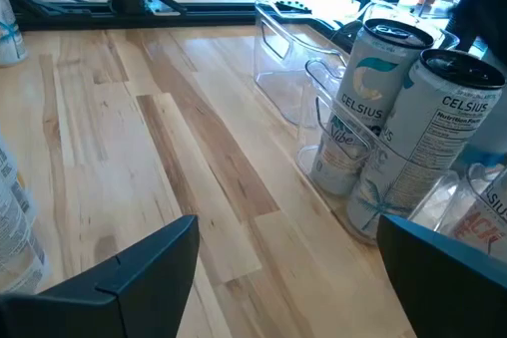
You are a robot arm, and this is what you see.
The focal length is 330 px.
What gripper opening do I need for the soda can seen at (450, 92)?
5.5 centimetres
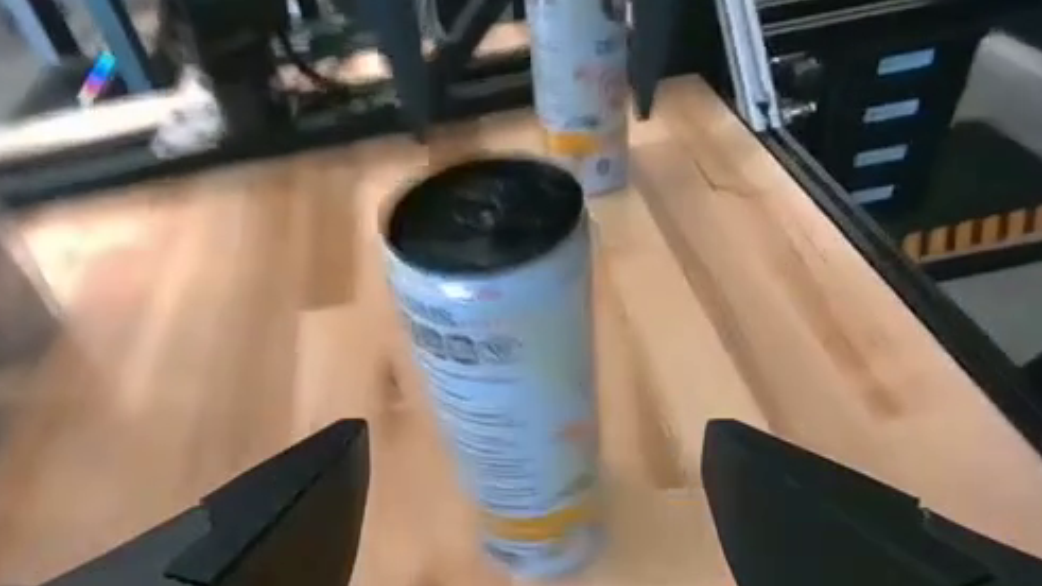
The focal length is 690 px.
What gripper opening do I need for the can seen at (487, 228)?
4.7 centimetres
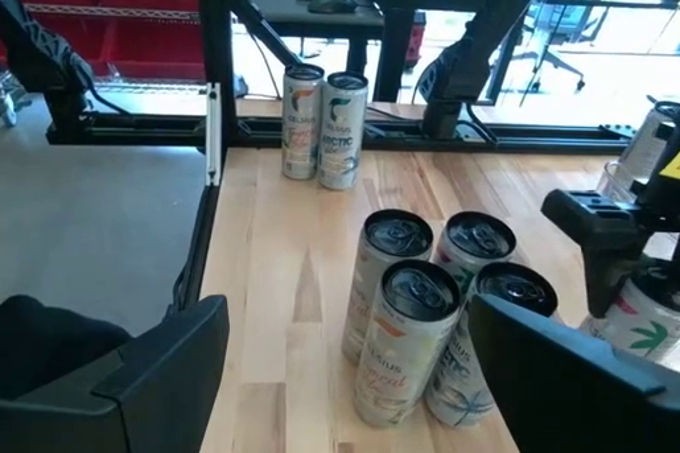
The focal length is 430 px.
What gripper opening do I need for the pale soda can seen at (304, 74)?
5.2 centimetres
